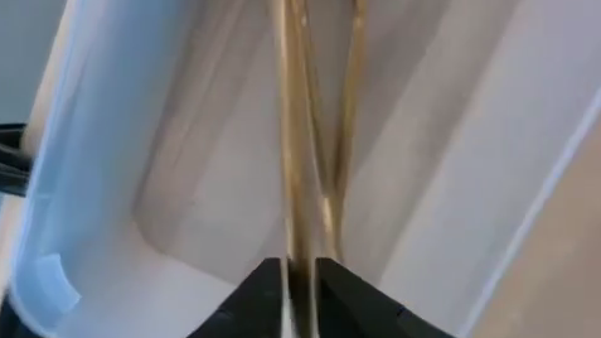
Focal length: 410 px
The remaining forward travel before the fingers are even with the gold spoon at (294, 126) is 2.2 in.
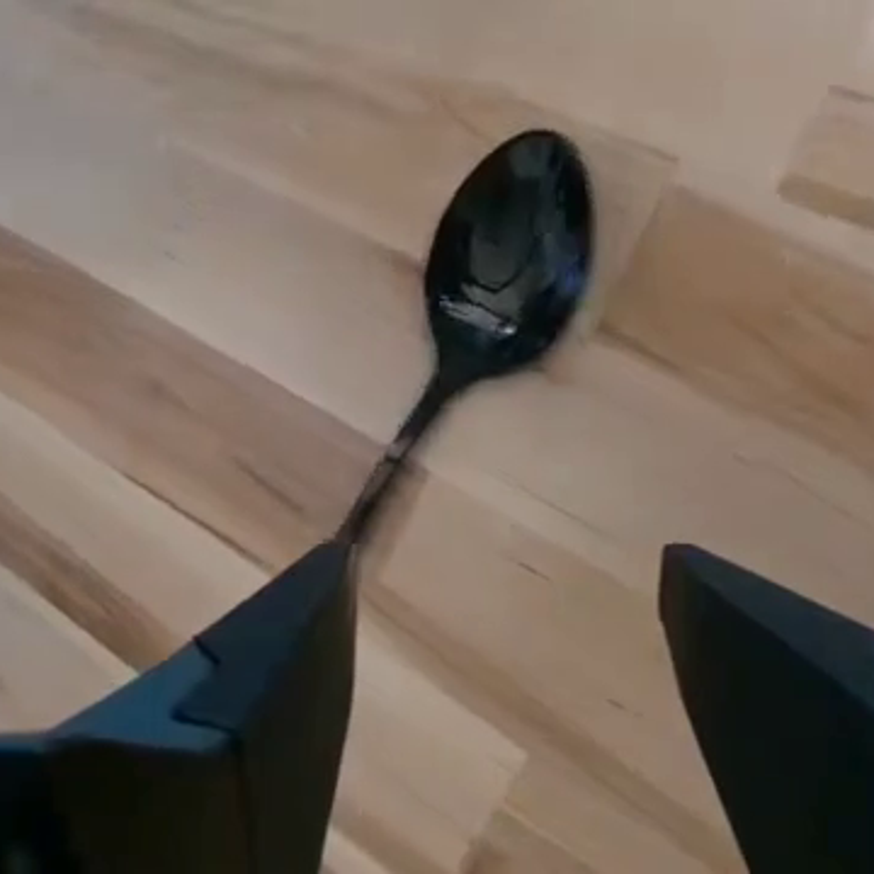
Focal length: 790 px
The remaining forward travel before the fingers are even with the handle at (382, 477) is 3.1 in.
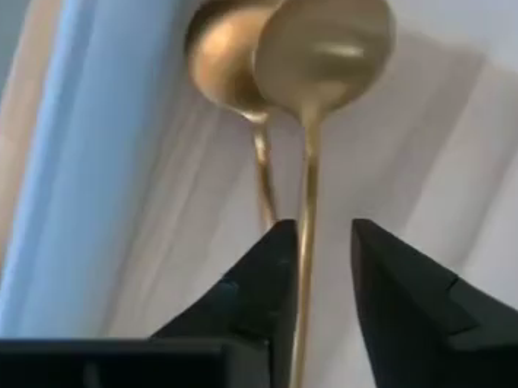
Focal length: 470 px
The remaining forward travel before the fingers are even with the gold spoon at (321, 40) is 1.3 in.
